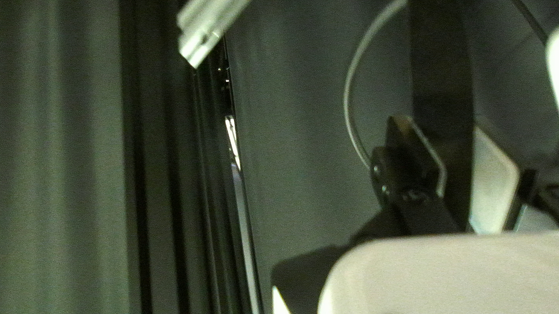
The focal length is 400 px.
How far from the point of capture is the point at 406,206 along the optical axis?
0.372 feet

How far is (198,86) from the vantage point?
688mm

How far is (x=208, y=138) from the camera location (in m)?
0.674

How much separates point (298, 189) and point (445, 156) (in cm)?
52.3

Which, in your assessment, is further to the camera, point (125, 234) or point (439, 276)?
point (125, 234)

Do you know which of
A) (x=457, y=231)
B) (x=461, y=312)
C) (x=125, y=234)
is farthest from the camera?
(x=125, y=234)

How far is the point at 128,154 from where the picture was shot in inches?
24.29

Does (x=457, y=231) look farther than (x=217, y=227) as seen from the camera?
No

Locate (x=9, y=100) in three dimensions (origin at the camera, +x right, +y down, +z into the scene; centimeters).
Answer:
(-44.3, -9.3, 65.9)

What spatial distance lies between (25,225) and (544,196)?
675 mm

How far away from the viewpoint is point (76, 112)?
0.637 m

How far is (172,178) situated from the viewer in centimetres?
63.7

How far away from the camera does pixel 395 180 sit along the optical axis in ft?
0.411

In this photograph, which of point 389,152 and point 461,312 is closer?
point 461,312

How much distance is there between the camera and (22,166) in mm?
628

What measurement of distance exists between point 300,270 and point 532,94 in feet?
2.186

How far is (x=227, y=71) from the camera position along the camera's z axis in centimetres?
71.2

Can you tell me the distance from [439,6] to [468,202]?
68 millimetres

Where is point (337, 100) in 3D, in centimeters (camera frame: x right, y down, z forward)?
(9.2, -9.1, 64.7)

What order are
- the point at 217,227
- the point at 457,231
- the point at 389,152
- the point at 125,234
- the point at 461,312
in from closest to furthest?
the point at 461,312, the point at 457,231, the point at 389,152, the point at 125,234, the point at 217,227

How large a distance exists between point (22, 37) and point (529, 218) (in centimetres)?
79.6

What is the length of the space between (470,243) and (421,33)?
0.086 m

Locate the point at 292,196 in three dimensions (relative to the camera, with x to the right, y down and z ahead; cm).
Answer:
(2.1, 6.4, 66.2)
